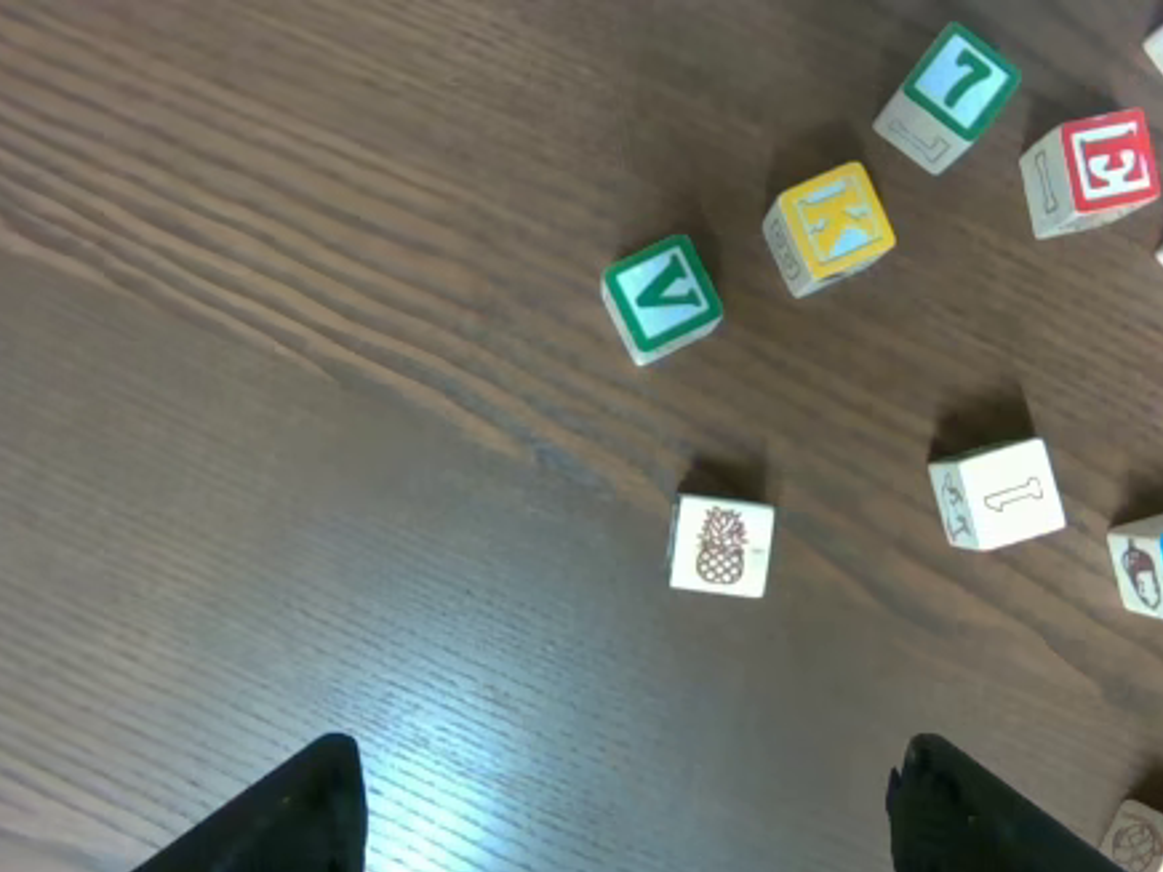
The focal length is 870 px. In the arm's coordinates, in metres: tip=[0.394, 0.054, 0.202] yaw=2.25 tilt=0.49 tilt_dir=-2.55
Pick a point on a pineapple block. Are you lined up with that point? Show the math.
Pineapple block: at (721, 545)
Where the gripper would land: (591, 594)
Error right in the image ~ 0.041 m
Error up in the image ~ 0.019 m
Image right, in the arm's axes = (cos(yaw), sin(yaw)) = (cos(2.25), sin(2.25)) = (-0.628, 0.778)
Image up, in the arm's axes = (-sin(yaw), cos(yaw)) = (-0.778, -0.628)
Move = error right * image right + error up * image up = 0.041 * (-0.628, 0.778) + 0.019 * (-0.778, -0.628) = (-0.041, 0.020) m
Goal = tip + move = (0.394, 0.054) + (-0.041, 0.020) = (0.353, 0.074) m
Length of the move = sqrt((-0.041)**2 + 0.020**2) = 0.046 m
Lined up (within 0.02 m)? 0.046 >= 0.02, so no
